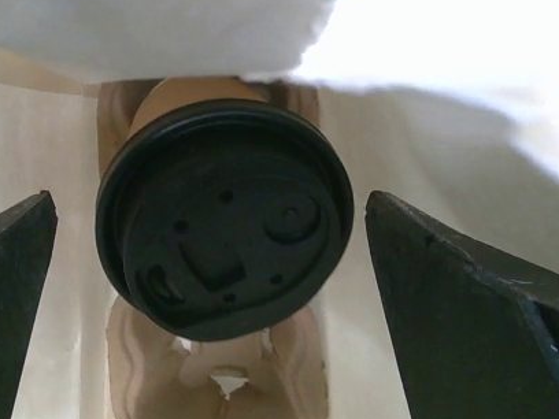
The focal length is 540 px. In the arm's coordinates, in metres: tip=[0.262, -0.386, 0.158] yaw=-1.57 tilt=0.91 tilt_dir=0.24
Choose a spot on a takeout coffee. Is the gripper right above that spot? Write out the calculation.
Takeout coffee: at (225, 217)
Spot straight below the gripper: (232, 199)
Offset right in the image ≈ -0.003 m
Offset up in the image ≈ -0.006 m
Image right, in the arm's axes = (cos(yaw), sin(yaw)) = (cos(-1.57), sin(-1.57)) = (0.001, -1.000)
Image up, in the arm's axes = (-sin(yaw), cos(yaw)) = (1.000, 0.001)
Move = offset right × image right + offset up × image up = -0.003 × (0.001, -1.000) + (-0.006) × (1.000, 0.001) = (-0.006, 0.003) m
Target = tip + move = (0.262, -0.386) + (-0.006, 0.003) = (0.256, -0.383) m
Distance to move = √((-0.006)² + 0.003²) = 0.007 m
Lined up (within 0.02 m)? 0.007 < 0.02, so yes
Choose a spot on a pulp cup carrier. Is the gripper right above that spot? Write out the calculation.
Pulp cup carrier: at (219, 401)
Spot straight below the gripper: (232, 199)
Offset right in the image ≈ -0.037 m
Offset up in the image ≈ -0.122 m
Image right, in the arm's axes = (cos(yaw), sin(yaw)) = (cos(-1.57), sin(-1.57)) = (0.001, -1.000)
Image up, in the arm's axes = (-sin(yaw), cos(yaw)) = (1.000, 0.001)
Move = offset right × image right + offset up × image up = -0.037 × (0.001, -1.000) + (-0.122) × (1.000, 0.001) = (-0.122, 0.037) m
Target = tip + move = (0.262, -0.386) + (-0.122, 0.037) = (0.140, -0.349) m
Distance to move = √((-0.122)² + 0.037²) = 0.127 m
Lined up (within 0.02 m)? 0.127 ≥ 0.02, so no
